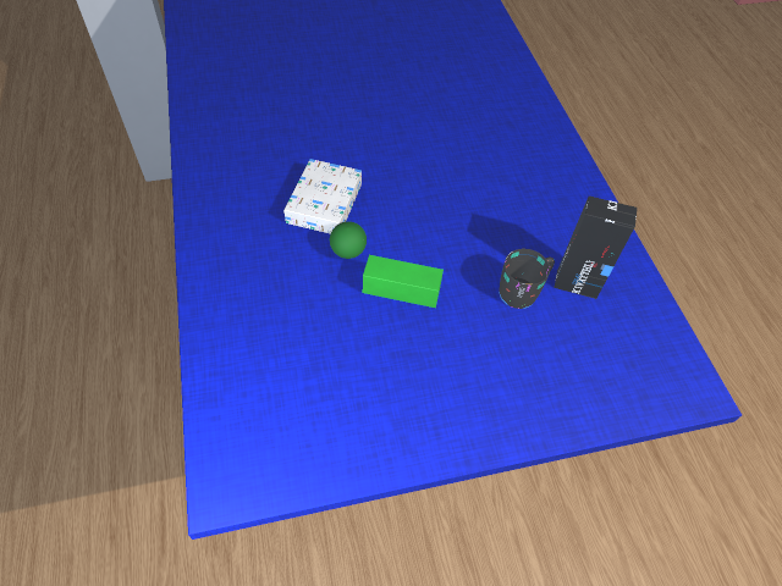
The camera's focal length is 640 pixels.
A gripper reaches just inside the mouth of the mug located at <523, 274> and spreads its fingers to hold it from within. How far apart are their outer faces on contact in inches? 2.9in.
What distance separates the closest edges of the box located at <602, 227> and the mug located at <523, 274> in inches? 0.5in.
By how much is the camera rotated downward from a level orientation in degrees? 55 degrees.
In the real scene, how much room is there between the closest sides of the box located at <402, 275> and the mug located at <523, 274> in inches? 3.9in.
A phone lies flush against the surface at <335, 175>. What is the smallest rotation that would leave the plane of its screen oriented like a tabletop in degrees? 0 degrees.
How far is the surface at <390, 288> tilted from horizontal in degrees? 90 degrees.
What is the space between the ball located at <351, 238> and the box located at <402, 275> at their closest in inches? 1.1in.
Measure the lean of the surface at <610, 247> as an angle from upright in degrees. 0 degrees.
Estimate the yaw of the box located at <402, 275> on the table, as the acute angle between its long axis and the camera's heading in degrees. 81 degrees.
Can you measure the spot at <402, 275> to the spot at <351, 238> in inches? 4.5in.
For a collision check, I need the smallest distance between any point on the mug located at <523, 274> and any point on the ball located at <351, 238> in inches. 9.6in.
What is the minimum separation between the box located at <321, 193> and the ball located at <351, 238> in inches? 0.3in.
